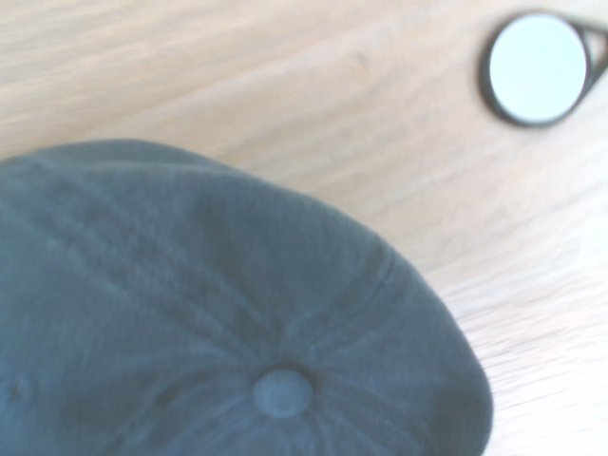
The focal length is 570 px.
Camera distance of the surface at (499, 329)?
20 centimeters
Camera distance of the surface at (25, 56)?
18 centimeters
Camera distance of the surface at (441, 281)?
19 centimeters
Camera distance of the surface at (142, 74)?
18 centimeters
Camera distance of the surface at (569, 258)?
19 centimeters
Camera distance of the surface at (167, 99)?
18 centimeters
